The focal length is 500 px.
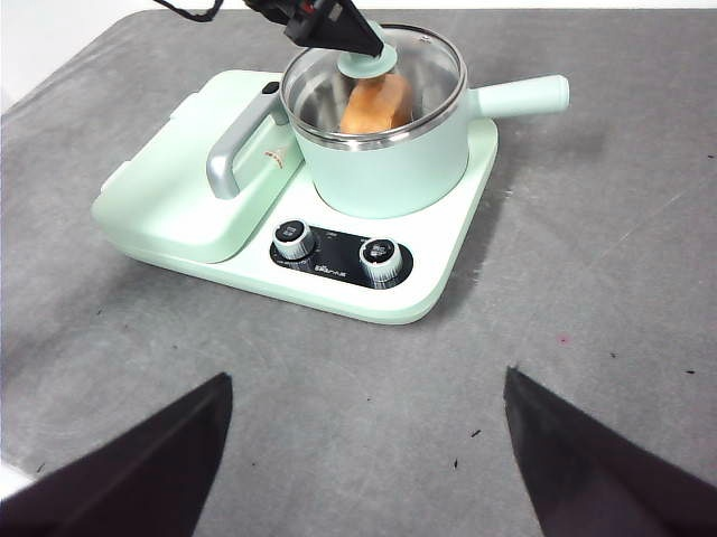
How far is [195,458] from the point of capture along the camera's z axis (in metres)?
0.101

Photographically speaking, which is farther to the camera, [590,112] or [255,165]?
[590,112]

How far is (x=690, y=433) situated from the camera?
0.347m

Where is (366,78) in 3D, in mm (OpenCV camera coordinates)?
(-1, -156, 419)

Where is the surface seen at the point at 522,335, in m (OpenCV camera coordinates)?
(0.128, 0.056, 0.417)

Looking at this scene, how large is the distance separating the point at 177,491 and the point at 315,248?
354 millimetres

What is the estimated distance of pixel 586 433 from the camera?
89 mm

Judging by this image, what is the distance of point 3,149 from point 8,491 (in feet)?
1.880

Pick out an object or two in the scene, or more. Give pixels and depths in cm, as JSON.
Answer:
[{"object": "orange-brown potato", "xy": [375, 106], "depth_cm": 42.0}]

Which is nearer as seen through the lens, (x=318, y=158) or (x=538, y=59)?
(x=318, y=158)

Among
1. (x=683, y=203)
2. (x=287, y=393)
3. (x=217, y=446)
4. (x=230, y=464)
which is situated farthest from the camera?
(x=683, y=203)

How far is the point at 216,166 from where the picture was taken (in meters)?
0.443

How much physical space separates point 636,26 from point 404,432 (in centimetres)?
60.3

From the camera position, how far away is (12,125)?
81.6 cm

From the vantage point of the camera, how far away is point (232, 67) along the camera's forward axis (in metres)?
0.795

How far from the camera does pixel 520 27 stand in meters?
0.703

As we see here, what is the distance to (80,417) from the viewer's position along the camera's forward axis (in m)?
0.450

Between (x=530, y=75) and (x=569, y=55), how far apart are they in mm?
61
